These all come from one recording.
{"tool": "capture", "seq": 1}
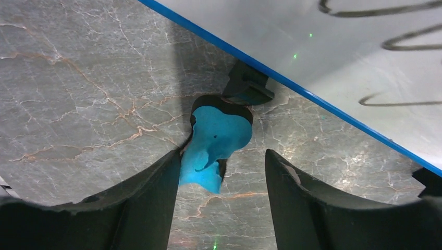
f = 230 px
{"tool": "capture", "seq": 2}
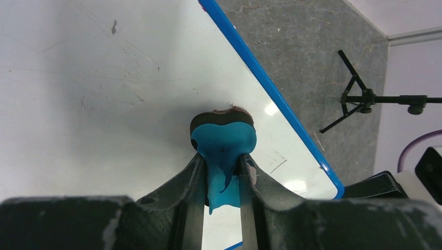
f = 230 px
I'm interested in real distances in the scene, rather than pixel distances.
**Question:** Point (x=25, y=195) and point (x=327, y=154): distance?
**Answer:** As the crow flies, point (x=25, y=195) to point (x=327, y=154) is 20.4 inches.

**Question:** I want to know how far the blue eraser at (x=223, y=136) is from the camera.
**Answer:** The camera depth at the blue eraser at (x=223, y=136) is 5.0 inches.

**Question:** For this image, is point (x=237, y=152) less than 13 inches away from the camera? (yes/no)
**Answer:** Yes

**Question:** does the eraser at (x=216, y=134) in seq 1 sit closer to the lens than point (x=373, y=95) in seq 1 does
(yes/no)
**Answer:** No

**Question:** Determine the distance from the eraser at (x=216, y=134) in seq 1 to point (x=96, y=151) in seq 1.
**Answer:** Taking depth into account, the eraser at (x=216, y=134) in seq 1 and point (x=96, y=151) in seq 1 are 4.7 inches apart.

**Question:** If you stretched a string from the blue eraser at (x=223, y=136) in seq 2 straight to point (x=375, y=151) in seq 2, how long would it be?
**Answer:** The blue eraser at (x=223, y=136) in seq 2 and point (x=375, y=151) in seq 2 sit about 30.0 inches from each other.

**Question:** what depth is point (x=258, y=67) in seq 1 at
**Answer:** The image puts point (x=258, y=67) in seq 1 at a depth of 3.9 inches.

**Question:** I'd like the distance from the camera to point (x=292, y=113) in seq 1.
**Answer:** The estimated depth of point (x=292, y=113) in seq 1 from the camera is 5.5 inches.

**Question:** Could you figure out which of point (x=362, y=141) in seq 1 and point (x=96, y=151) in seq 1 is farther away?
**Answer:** Of the pair point (x=362, y=141) in seq 1 and point (x=96, y=151) in seq 1, the one farther out is point (x=96, y=151) in seq 1.

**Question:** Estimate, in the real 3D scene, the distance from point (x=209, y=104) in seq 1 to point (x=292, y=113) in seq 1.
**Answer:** As the crow flies, point (x=209, y=104) in seq 1 to point (x=292, y=113) in seq 1 is 2.1 inches.

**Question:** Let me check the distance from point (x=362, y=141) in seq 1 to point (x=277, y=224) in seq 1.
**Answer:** Point (x=362, y=141) in seq 1 and point (x=277, y=224) in seq 1 are 3.4 inches apart.

